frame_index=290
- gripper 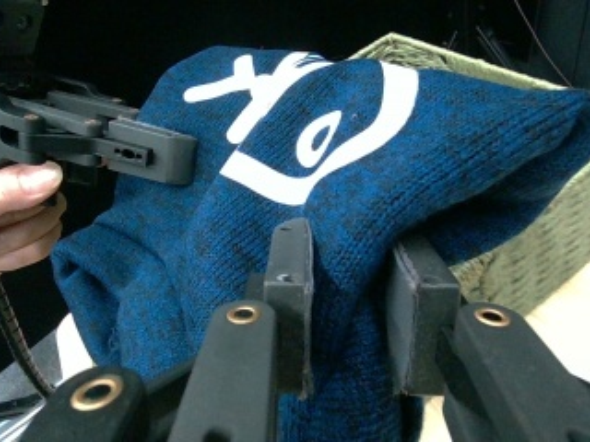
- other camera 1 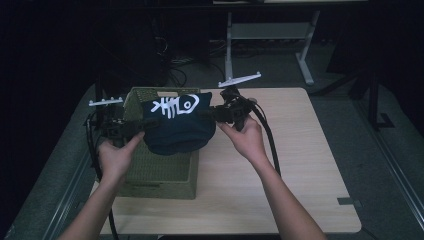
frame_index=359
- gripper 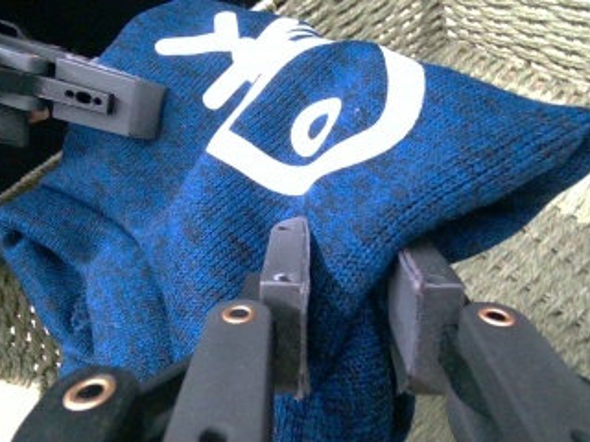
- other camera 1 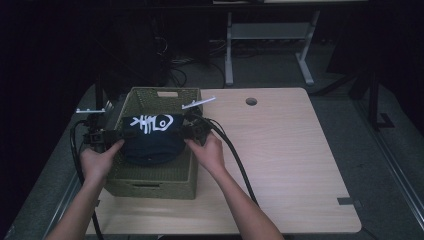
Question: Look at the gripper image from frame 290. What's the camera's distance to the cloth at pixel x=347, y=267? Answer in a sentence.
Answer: The camera sees the cloth at pixel x=347, y=267 at a depth of 82 millimetres.

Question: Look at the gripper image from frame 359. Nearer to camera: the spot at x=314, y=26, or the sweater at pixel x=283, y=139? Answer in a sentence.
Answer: Between the spot at x=314, y=26 and the sweater at pixel x=283, y=139, the one closer to the camera is the sweater at pixel x=283, y=139.

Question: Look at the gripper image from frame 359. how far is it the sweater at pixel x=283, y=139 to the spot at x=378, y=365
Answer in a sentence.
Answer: Taking depth into account, the sweater at pixel x=283, y=139 and the spot at x=378, y=365 are 68 millimetres apart.

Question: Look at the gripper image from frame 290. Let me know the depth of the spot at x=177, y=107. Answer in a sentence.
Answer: The distance between the lens and the spot at x=177, y=107 is 198 millimetres.

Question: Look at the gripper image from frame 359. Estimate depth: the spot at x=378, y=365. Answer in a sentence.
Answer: The camera sees the spot at x=378, y=365 at a depth of 86 millimetres.

